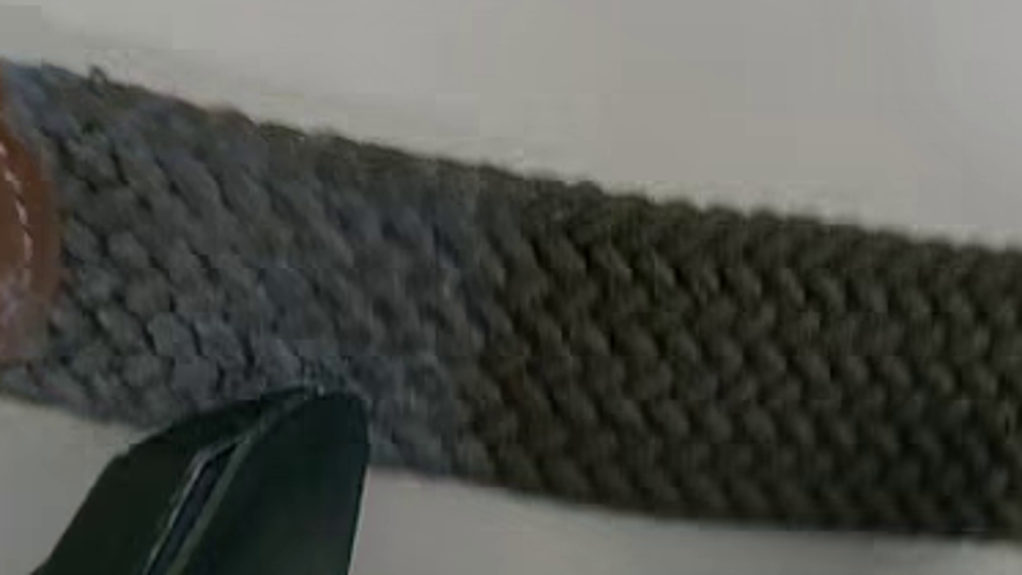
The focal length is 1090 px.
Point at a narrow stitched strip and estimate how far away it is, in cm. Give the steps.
Location: (552, 338)
Edge pixels: (715, 517), (763, 214)
Apparent size = √((763 - 715)² + (517 - 214)²) = 307 px
Physical size ≈ 3.2 cm
Distance = focal length × physical size / apparent size = 1090 × 3.2 / 307 = 11.4 cm
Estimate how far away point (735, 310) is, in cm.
10.9
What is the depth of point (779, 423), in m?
0.106
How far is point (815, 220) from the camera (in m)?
0.113
